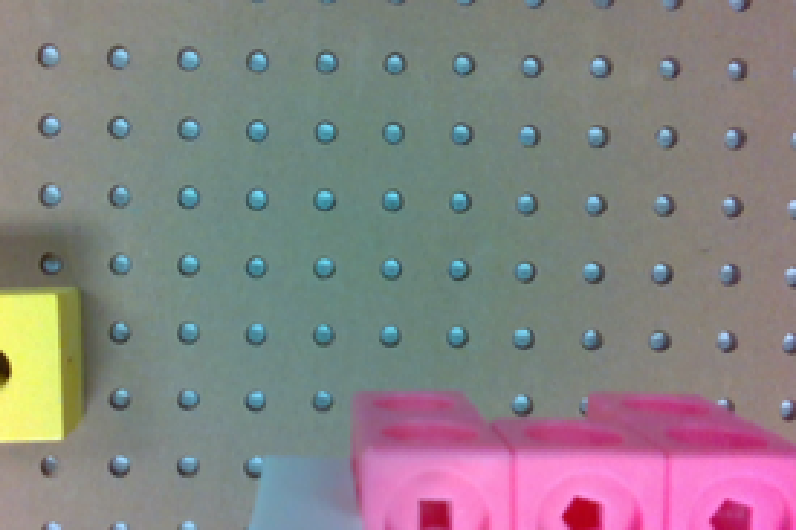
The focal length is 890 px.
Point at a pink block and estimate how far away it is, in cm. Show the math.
Location: (589, 479)
Endpoints: (516, 509), (661, 509)
Span in pixels = 661 - 516 = 145 px
Actual span: about 1.8 cm
Depth = focal length * actual span / span in pixels = 890 * 1.8 / 145 = 11.0 cm
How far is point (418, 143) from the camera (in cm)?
33.1
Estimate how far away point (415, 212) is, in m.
0.33
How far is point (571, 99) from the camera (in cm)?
33.2
